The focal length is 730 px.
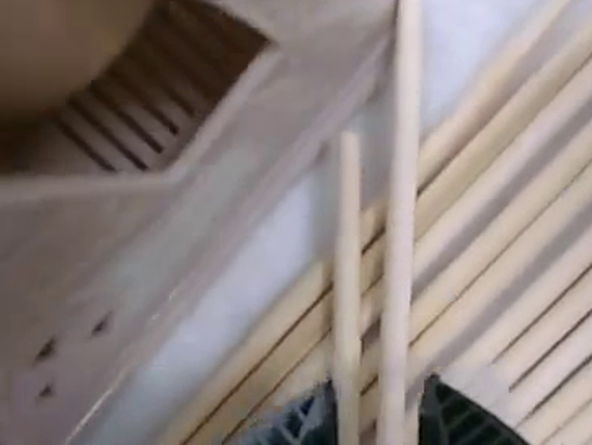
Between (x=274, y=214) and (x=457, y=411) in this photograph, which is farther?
(x=274, y=214)

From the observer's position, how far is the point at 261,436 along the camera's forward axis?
11.4 centimetres

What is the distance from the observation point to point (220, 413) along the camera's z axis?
0.161m

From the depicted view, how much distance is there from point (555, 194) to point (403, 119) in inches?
1.31

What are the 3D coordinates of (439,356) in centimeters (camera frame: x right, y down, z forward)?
(3.0, 2.8, 15.0)

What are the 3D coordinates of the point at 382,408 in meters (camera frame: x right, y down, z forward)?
(0.018, 0.038, 0.149)

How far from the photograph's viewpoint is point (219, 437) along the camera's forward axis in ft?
0.529

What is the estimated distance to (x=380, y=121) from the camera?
0.498 ft

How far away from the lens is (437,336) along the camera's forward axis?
0.486ft

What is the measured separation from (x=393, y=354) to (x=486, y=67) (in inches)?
2.37

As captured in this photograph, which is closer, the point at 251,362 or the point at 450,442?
the point at 450,442

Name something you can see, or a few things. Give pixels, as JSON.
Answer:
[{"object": "basket wall", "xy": [54, 264]}]

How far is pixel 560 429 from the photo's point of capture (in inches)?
5.75

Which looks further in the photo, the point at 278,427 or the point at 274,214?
the point at 274,214

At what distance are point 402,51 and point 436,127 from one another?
0.016 m

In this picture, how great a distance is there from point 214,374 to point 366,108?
0.216 ft

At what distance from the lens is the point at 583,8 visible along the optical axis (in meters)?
0.139

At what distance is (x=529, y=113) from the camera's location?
14.1cm
